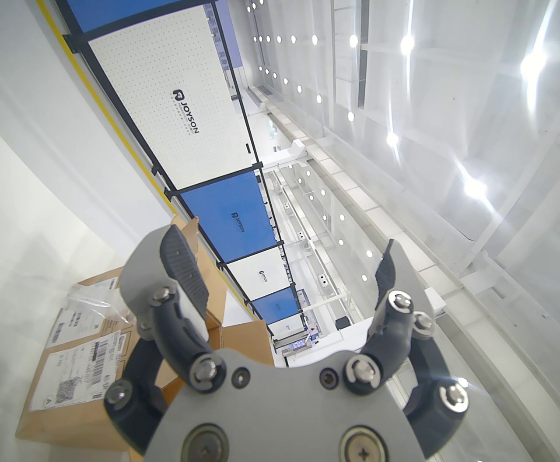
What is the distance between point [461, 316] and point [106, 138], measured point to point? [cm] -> I'd say 673 centimeters.
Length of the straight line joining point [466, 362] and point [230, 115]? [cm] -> It comes to 666 centimeters.
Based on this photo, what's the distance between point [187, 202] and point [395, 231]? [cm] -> It comes to 544 centimeters.
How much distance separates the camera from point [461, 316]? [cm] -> Roughly 451 centimeters from the viewpoint.
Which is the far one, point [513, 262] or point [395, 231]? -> I'd go with point [395, 231].
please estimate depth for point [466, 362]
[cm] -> Estimated at 438 centimeters.
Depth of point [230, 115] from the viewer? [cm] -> Depth: 213 centimeters.
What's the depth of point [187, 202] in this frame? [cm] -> The depth is 266 centimeters.
